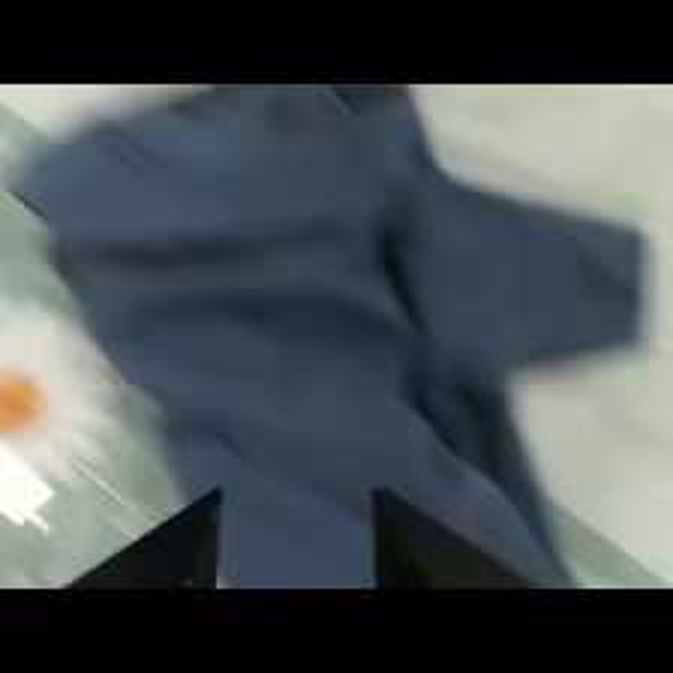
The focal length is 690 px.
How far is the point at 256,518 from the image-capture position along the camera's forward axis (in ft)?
1.114

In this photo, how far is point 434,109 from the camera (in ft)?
0.975

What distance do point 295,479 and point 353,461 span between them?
0.030 m

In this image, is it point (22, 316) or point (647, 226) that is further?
point (22, 316)

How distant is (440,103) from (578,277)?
9.5 cm

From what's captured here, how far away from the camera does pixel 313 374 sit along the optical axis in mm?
322

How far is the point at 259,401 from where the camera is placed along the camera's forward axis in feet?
1.085

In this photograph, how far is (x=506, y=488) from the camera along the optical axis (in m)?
0.301

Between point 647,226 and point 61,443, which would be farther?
point 61,443

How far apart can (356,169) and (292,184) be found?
3.0 cm

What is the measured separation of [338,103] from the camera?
1.011 feet

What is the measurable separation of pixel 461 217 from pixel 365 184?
45 mm

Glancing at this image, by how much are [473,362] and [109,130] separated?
0.208 meters

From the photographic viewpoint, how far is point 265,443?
13.14 inches

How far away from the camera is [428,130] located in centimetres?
29.9

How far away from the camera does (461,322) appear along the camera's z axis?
300mm

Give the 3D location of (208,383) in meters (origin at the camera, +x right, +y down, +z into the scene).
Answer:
(-0.041, 0.004, 0.338)

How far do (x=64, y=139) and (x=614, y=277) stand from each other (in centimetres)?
26.6

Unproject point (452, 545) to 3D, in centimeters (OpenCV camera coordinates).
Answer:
(3.5, 3.8, 15.3)

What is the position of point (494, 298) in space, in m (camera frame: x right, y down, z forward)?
(0.086, -0.033, 0.295)
